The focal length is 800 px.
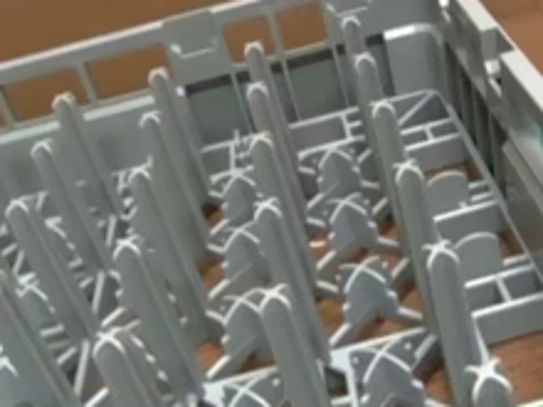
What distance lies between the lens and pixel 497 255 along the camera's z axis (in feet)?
1.118

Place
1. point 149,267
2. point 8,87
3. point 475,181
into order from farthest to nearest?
point 8,87, point 475,181, point 149,267

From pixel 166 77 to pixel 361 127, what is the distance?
116 mm

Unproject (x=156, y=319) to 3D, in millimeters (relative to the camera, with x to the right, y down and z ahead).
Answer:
(-42, 43, 306)

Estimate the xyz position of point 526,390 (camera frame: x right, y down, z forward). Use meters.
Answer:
(0.098, 0.072, 0.303)

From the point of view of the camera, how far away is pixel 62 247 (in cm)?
42.1

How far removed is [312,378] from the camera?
260 mm

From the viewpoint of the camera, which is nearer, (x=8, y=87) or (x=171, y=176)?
(x=171, y=176)

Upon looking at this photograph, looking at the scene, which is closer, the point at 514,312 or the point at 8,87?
the point at 514,312

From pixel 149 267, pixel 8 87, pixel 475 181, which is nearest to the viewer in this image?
pixel 149 267

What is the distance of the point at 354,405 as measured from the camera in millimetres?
300

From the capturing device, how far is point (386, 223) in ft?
1.308

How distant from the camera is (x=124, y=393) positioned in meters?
0.259

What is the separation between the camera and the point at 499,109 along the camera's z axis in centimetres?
34.0

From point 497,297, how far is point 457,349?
3.50 inches

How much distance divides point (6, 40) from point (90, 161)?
0.196 metres

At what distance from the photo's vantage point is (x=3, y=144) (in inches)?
19.44

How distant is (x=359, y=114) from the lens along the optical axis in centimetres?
48.0

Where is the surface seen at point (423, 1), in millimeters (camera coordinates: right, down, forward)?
(88, -117, 453)

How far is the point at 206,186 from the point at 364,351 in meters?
0.176

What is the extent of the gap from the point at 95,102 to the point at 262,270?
176 mm

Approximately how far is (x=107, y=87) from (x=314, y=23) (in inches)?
5.21

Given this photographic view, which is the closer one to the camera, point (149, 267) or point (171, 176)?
point (149, 267)
